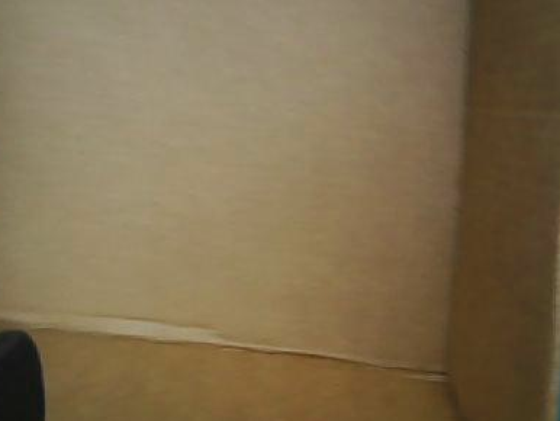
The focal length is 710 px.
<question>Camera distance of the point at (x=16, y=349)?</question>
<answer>113 mm</answer>
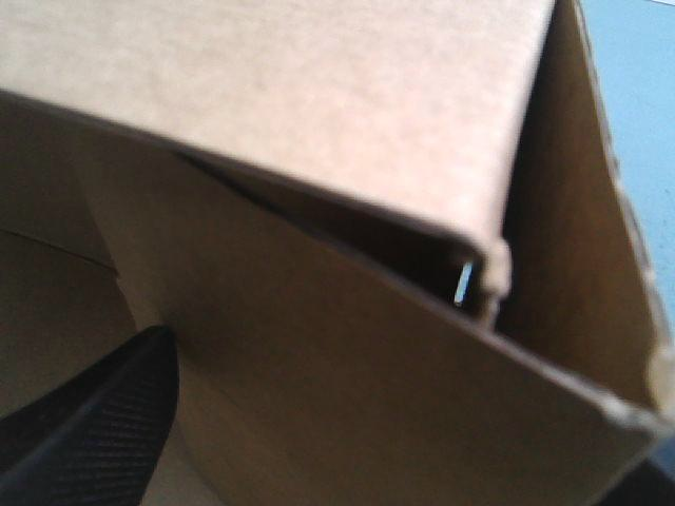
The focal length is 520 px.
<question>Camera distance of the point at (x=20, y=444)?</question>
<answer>72 mm</answer>
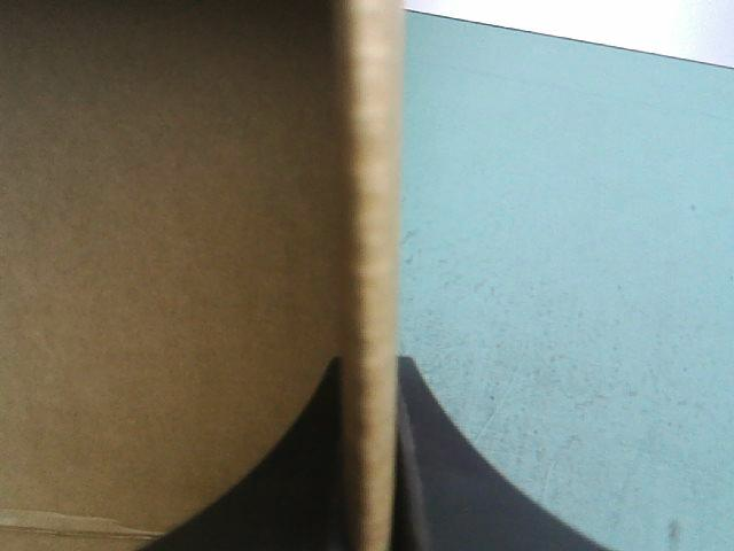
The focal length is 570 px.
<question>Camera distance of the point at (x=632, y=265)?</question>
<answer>391 mm</answer>
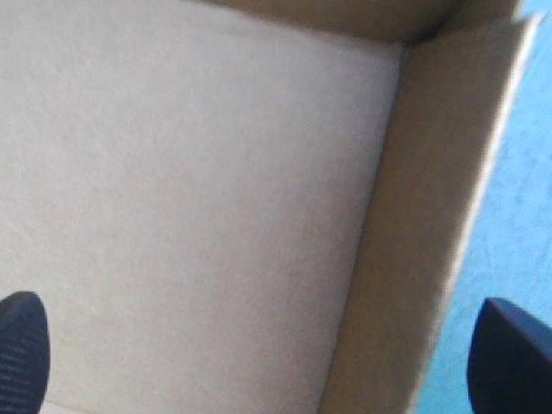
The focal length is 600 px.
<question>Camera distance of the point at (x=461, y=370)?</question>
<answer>249 mm</answer>
